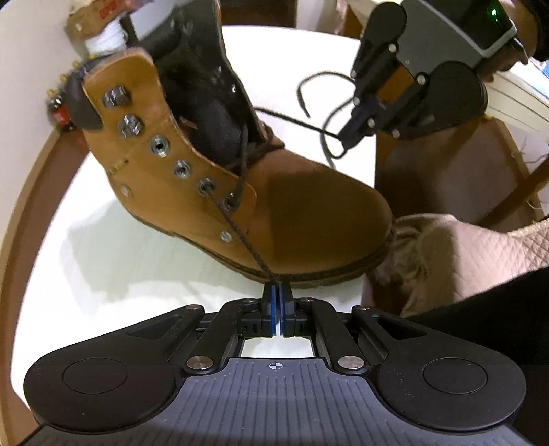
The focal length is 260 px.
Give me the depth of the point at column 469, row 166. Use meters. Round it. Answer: 1.14 m
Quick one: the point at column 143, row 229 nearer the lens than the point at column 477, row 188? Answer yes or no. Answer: Yes
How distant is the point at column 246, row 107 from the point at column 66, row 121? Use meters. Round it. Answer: 1.76 m
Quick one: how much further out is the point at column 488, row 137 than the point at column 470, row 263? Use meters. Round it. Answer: 0.77 m
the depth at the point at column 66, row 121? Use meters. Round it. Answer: 1.16 m
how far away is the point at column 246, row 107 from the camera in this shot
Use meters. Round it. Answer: 0.18 m
